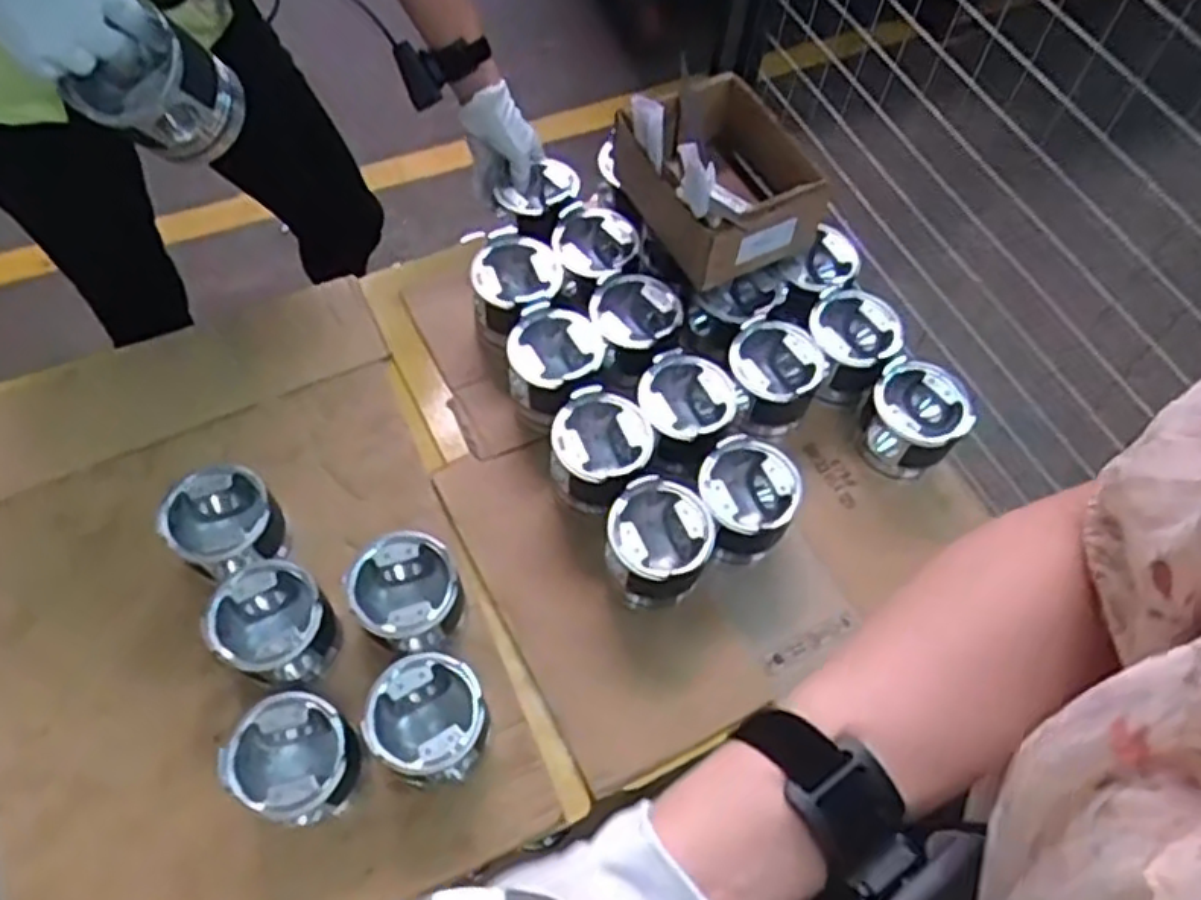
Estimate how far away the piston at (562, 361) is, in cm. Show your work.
Opposite edges: (588, 318), (513, 401)
Physical span ≈ 12.0 cm
Apparent span = √((588 - 513)² + (401 - 318)²) = 112 px
Focal length ≈ 900 px
Depth = focal length · physical span / apparent span = 900 · 12.0 / 112 = 96.4 cm
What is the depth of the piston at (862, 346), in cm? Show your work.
Opposite edges: (851, 288), (851, 404)
Physical span ≈ 12.9 cm
Apparent span = 404 - 288 = 116 px
Depth = focal length · physical span / apparent span = 900 · 12.9 / 116 = 100.1 cm
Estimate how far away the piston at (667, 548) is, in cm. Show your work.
Opposite edges: (653, 475), (653, 606)
Physical span ≈ 12.9 cm
Apparent span = 606 - 475 = 131 px
Depth = focal length · physical span / apparent span = 900 · 12.9 / 131 = 88.6 cm
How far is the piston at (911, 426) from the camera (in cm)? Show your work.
Opposite edges: (914, 360), (914, 478)
Physical span ≈ 12.5 cm
Apparent span = 478 - 360 = 118 px
Depth = focal length · physical span / apparent span = 900 · 12.5 / 118 = 95.3 cm
